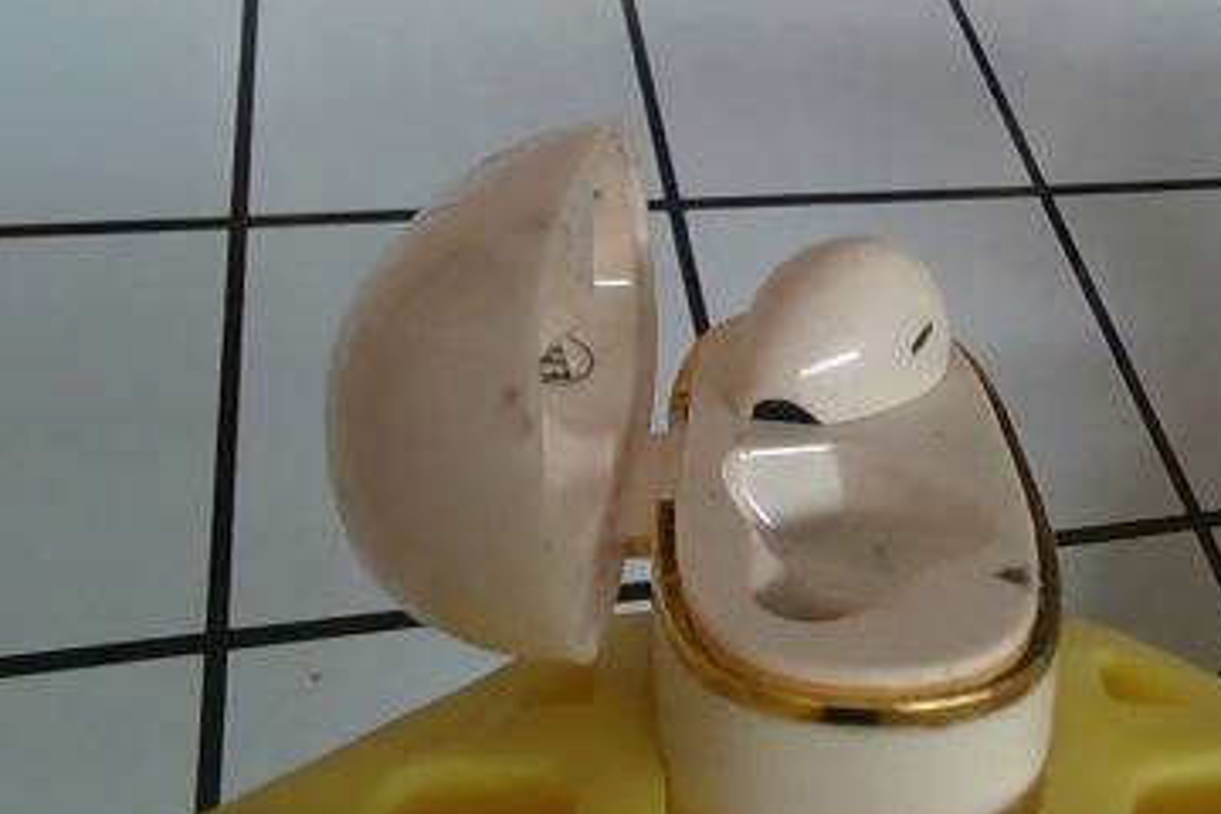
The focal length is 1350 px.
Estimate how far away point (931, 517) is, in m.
0.078
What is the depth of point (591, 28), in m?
0.369
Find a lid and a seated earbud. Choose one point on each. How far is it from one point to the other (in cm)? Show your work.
Lid: pixel (490, 378), depth ≈ 6.2 cm
Seated earbud: pixel (846, 334), depth ≈ 8.8 cm
Difference in the image plane ≈ 1.7 cm
Depth difference = 8.8 - 6.2 = 2.6 cm
Straight-line distance = sqrt(difference in the image plane^2 + depth difference^2) = sqrt(1.7^2 + 2.6^2) = 3.1 cm
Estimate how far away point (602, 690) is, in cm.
7.5
